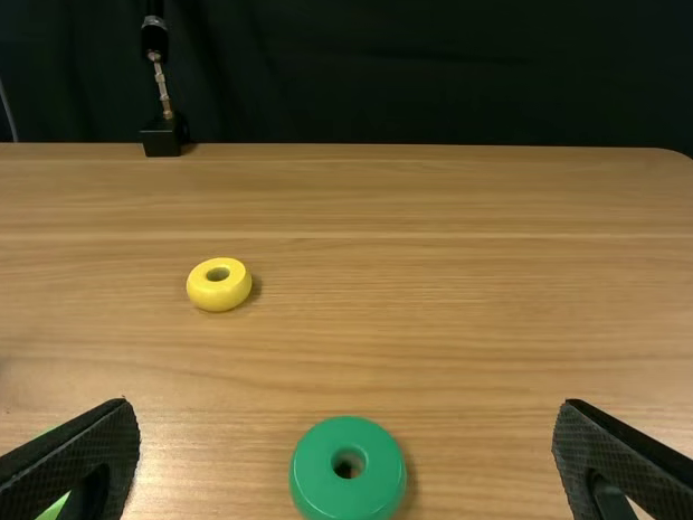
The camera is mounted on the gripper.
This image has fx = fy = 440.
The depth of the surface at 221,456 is 236mm.
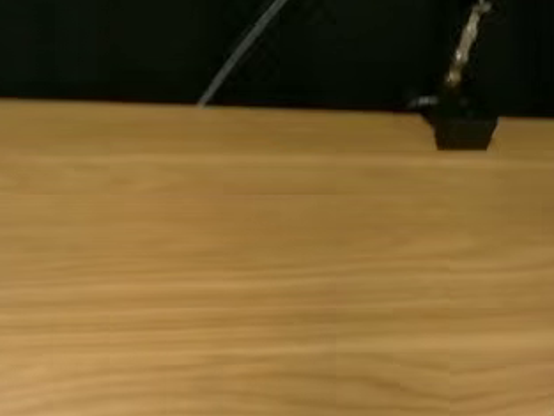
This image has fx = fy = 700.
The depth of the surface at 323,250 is 499mm.
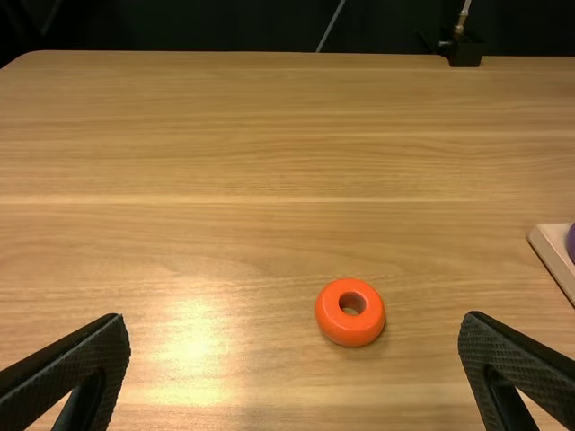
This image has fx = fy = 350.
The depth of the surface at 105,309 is 230mm.
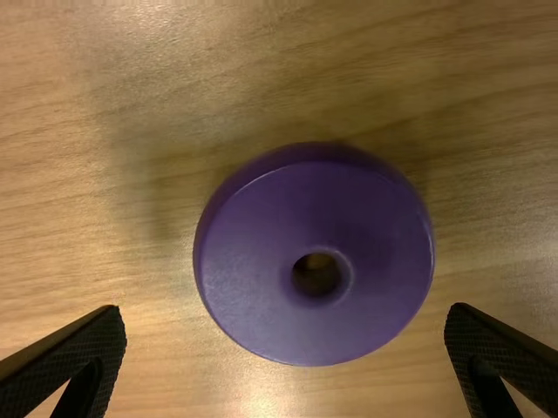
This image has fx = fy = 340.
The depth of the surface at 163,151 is 107mm.
